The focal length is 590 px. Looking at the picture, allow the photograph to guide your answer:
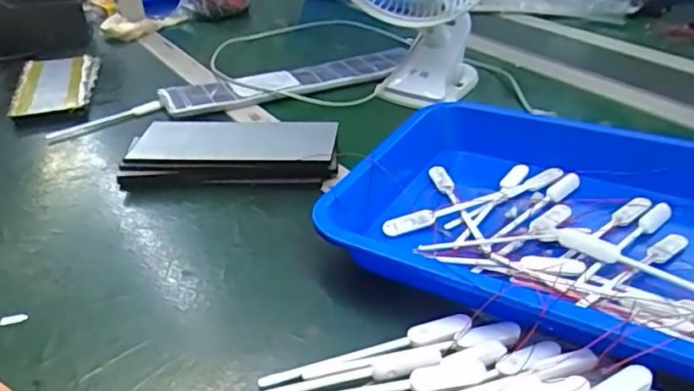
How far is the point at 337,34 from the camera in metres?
0.996

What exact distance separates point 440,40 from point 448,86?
58 millimetres

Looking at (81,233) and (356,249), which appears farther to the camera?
(81,233)

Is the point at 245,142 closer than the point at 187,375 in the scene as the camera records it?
No

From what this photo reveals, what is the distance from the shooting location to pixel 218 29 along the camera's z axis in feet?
3.328

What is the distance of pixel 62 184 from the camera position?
1.937 ft

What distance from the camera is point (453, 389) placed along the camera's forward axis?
348 mm

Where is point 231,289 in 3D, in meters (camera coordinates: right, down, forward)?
(-0.088, 0.072, 0.447)

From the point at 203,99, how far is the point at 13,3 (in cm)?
39.0

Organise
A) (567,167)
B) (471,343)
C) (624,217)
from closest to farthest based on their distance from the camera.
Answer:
(471,343) → (624,217) → (567,167)

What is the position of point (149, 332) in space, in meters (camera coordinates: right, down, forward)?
(-0.139, 0.096, 0.412)

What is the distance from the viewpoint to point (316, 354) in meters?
0.386

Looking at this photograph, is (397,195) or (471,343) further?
(397,195)

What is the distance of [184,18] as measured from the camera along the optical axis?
104.7 centimetres

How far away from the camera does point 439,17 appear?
2.123 ft

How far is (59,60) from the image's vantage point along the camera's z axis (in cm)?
82.4

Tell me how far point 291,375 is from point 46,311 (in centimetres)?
19.9

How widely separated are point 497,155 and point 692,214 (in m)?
0.179

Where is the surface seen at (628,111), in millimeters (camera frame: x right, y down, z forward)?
(332, -99, 693)

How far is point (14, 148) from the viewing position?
0.647 metres

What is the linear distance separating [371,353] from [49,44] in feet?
2.443

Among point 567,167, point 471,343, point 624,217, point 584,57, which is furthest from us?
point 584,57
